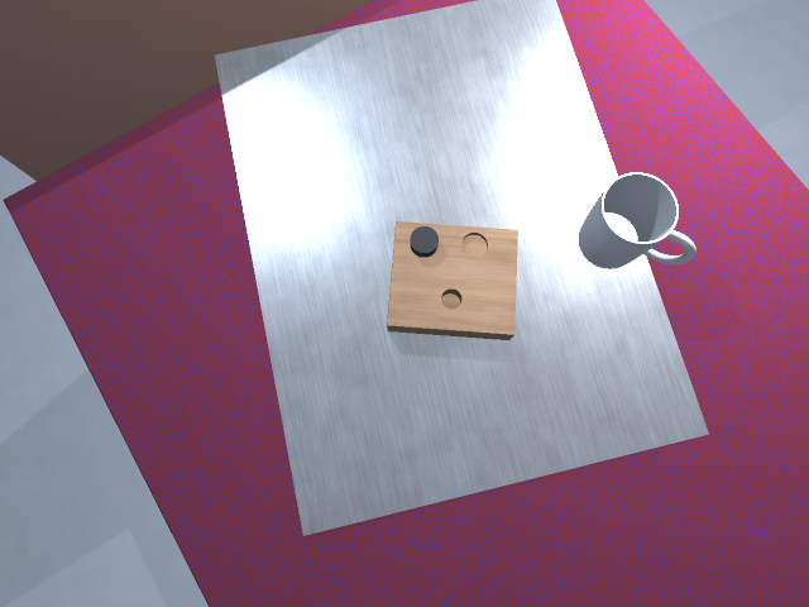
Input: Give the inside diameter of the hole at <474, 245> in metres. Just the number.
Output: 0.029
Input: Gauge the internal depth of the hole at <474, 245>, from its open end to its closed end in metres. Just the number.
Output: 0.007
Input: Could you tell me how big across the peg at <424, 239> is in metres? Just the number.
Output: 0.031
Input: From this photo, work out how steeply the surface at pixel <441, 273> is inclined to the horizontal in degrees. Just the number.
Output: 0
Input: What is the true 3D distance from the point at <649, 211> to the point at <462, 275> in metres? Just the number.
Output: 0.217
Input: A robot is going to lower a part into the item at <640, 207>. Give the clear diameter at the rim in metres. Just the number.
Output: 0.073
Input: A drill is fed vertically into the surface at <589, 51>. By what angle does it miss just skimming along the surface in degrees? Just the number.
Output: 90
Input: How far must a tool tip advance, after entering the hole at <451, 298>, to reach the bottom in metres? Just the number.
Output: 0.021
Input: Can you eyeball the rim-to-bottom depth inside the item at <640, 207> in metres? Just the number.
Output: 0.092
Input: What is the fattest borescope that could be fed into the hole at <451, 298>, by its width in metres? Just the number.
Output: 0.023
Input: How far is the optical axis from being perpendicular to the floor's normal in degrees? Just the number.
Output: 76
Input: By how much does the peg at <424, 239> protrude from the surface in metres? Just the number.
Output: 0.016
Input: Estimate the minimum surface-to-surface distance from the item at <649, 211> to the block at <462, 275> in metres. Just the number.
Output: 0.073
